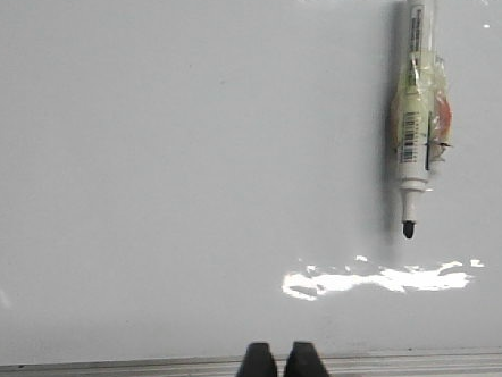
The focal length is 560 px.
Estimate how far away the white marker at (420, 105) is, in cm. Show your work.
Actual size ≈ 1.7 cm
Edges: (395, 105), (434, 106)
Apparent size = √((434 − 395)² + (106 − 105)²) = 39 px
Distance from the camera = focal length × actual size / apparent size = 560 × 1.7 / 39 = 24.4 cm
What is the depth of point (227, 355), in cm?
26.7
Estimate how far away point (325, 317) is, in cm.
26.9
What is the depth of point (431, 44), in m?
0.262
